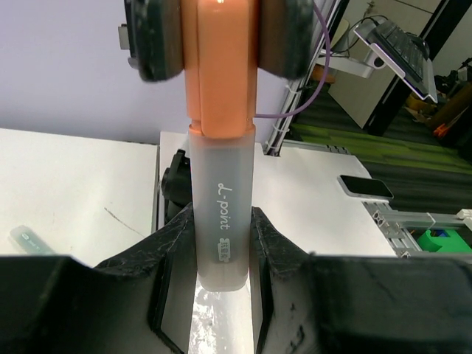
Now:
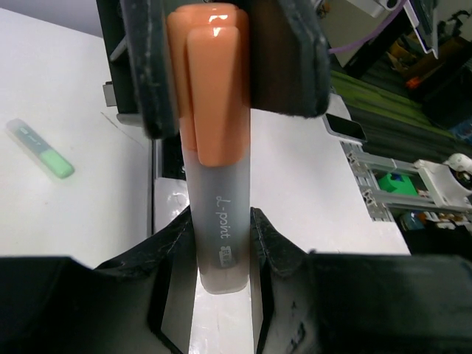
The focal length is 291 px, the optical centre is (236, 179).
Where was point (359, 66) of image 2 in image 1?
[379, 124]
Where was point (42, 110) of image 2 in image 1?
[47, 213]
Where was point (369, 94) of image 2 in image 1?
[396, 149]
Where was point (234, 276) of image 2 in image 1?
moved
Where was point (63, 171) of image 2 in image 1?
hidden
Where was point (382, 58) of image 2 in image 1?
[400, 113]
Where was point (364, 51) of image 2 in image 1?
[380, 110]
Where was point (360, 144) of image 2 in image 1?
[386, 201]
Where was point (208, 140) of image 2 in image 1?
moved
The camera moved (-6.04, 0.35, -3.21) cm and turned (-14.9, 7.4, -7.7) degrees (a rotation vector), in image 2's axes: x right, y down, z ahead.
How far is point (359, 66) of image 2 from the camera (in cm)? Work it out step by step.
Same point in image 1: (379, 124)
Lens distortion: small
Corrected for the turn = (379, 124) rotated by (14.9, -7.4, 7.7) degrees = (355, 64)
Disparity in x = 355 - 359 = -4 px, too small to triangulate
Depth by eye ≈ 303.4 cm
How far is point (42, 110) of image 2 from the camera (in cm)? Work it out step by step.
Same point in image 1: (47, 213)
Lens distortion: small
Corrected for the turn = (47, 213) rotated by (14.9, -7.4, 7.7) degrees = (-13, 105)
Disparity in x = -13 - 42 = -55 px
Pixels from centre = -13 - 236 = -249 px
Depth = (focal length · move right - pixels from centre · move ahead) / disparity = (291 · (-6.04) - (-249) · (-3.21)) / (-55) = (-1757.64 - 799.29) / (-55) = -2556.93 / (-55) = 46.5 cm
